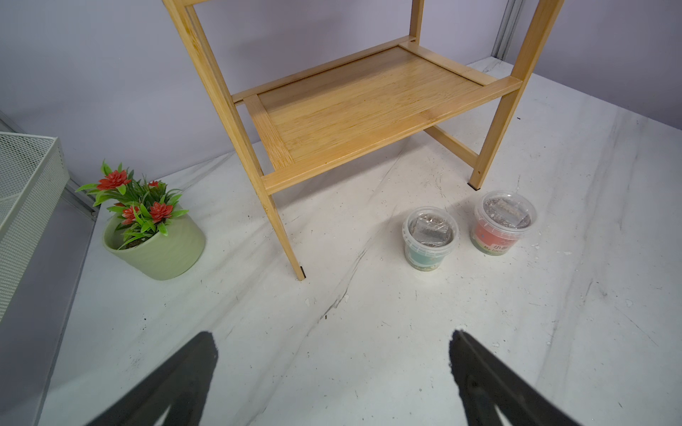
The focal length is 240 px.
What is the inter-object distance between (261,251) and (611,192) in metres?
0.582

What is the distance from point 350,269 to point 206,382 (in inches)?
11.25

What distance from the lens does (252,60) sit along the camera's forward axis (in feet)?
1.709

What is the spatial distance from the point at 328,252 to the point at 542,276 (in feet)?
0.977

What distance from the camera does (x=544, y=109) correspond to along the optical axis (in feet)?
1.793

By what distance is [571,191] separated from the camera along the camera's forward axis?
15.83 inches

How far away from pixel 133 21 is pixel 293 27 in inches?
11.15

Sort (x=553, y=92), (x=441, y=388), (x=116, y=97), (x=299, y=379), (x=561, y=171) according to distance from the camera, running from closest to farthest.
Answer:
1. (x=441, y=388)
2. (x=299, y=379)
3. (x=561, y=171)
4. (x=116, y=97)
5. (x=553, y=92)

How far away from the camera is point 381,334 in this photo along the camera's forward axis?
0.303 m

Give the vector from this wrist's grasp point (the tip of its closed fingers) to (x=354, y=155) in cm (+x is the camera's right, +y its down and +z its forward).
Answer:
(2.0, -10.4, 15.3)

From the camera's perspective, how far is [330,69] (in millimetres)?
394

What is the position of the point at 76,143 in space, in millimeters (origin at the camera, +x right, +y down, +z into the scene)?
(-529, -128, 489)

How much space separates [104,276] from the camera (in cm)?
40.8

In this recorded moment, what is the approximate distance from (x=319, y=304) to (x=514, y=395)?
290 millimetres

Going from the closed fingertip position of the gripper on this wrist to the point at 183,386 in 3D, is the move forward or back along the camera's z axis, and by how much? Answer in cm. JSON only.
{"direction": "back", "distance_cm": 2.1}

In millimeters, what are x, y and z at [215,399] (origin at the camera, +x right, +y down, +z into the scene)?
(-142, 209, 282)

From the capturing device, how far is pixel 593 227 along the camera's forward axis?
0.358 metres

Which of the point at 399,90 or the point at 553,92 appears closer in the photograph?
the point at 399,90

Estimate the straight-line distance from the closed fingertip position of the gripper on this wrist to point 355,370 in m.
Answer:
0.227

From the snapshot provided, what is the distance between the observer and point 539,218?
378 mm

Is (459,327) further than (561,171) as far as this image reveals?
No

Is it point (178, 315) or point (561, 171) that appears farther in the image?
point (561, 171)

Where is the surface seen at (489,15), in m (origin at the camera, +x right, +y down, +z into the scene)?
(0.434, -0.513, 0.673)

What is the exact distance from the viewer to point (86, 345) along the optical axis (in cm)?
34.0

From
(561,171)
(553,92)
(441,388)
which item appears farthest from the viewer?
(553,92)

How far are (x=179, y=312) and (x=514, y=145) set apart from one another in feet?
2.179

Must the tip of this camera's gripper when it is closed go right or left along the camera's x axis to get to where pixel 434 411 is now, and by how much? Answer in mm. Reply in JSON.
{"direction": "right", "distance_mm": 104}
